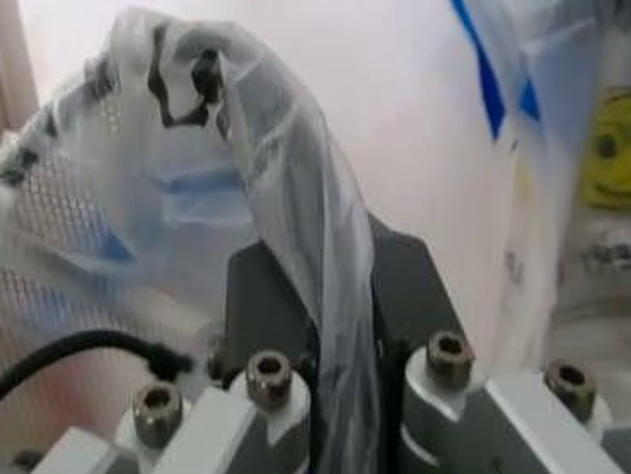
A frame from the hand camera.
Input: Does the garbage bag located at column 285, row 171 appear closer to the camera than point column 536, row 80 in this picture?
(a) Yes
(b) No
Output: (a) Yes
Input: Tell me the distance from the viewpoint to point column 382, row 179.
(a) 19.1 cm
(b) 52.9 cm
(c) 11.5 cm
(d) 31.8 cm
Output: (b) 52.9 cm
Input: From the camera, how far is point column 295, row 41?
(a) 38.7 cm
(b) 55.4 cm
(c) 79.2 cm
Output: (b) 55.4 cm
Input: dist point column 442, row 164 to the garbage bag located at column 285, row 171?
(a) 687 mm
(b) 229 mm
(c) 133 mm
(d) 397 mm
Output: (d) 397 mm
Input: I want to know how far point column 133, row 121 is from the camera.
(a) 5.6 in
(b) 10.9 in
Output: (a) 5.6 in
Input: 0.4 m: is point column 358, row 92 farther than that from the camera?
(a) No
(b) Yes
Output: (b) Yes
